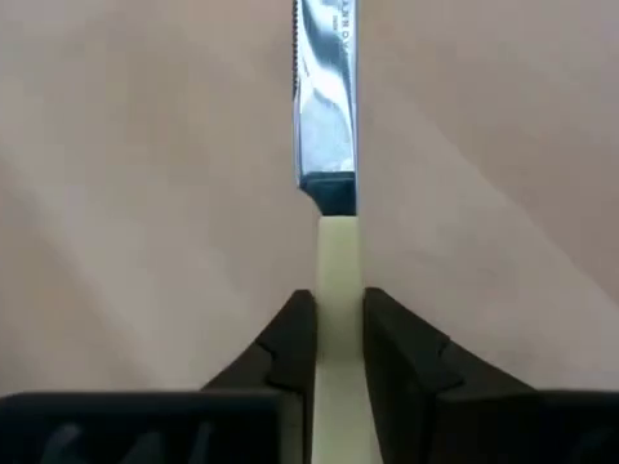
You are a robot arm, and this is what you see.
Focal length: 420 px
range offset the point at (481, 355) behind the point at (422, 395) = 7.3 centimeters
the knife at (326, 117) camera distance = 9.7 centimeters
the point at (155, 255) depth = 15.1 centimeters
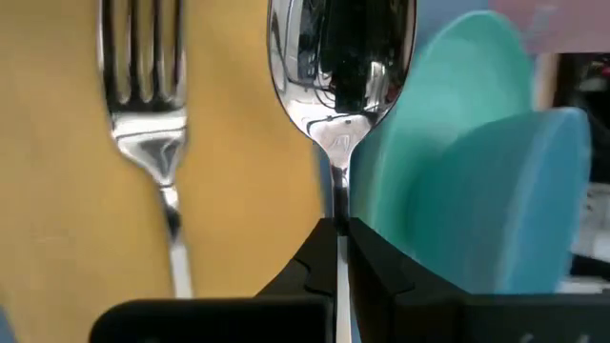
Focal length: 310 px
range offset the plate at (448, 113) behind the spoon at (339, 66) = 16.2 centimeters
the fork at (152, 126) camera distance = 11.7 centimeters
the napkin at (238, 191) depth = 14.6 centimeters
